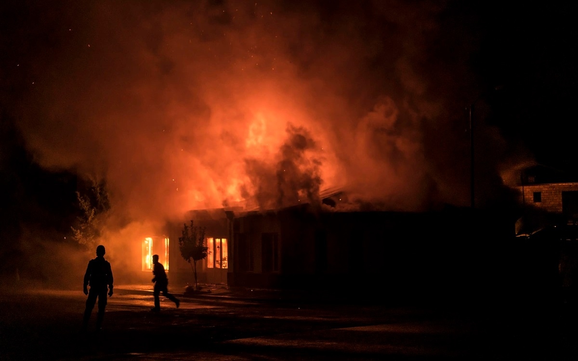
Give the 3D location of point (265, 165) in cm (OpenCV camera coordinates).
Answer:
(-103, -67, 2778)

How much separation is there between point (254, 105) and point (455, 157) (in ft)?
33.9

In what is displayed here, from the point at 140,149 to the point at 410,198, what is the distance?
13933 mm

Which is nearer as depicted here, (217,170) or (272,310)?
(272,310)

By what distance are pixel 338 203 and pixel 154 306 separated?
10051 mm

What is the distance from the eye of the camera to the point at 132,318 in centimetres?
1460

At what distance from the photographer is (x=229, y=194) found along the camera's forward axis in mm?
29891

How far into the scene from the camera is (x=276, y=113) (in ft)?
104

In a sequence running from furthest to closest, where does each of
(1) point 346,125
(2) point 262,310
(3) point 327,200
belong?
(1) point 346,125
(3) point 327,200
(2) point 262,310

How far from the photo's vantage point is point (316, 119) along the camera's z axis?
104 ft

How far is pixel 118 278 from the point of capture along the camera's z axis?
32.7 m

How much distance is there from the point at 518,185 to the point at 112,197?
24.7 m

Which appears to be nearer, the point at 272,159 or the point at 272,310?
the point at 272,310

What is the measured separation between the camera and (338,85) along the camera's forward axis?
3150 centimetres

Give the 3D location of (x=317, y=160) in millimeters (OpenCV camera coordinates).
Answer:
(1255, -890, 28031)

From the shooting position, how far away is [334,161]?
30.3 metres

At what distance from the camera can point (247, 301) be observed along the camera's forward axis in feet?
67.2

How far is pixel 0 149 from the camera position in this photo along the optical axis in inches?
1415

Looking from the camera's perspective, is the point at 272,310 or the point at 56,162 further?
the point at 56,162

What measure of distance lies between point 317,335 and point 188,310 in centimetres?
596

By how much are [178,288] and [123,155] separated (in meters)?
8.74

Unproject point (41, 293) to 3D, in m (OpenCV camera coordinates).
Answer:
(-9.58, 4.37, 24.38)

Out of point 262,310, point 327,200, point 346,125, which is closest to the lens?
point 262,310
